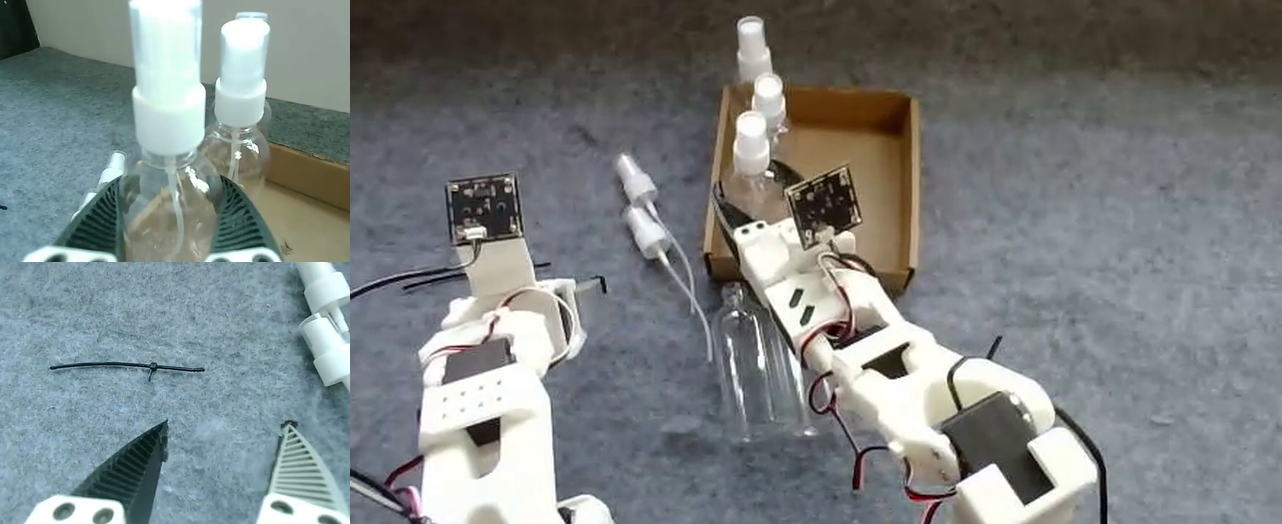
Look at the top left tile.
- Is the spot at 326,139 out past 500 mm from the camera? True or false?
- False
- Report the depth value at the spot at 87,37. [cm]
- About 49.9 cm.
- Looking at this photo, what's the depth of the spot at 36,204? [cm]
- Around 21.2 cm.
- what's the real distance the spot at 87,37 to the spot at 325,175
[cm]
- 48.5 cm or so.
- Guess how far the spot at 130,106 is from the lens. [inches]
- Roughly 13.7 in.
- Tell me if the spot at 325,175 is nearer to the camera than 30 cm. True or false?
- True
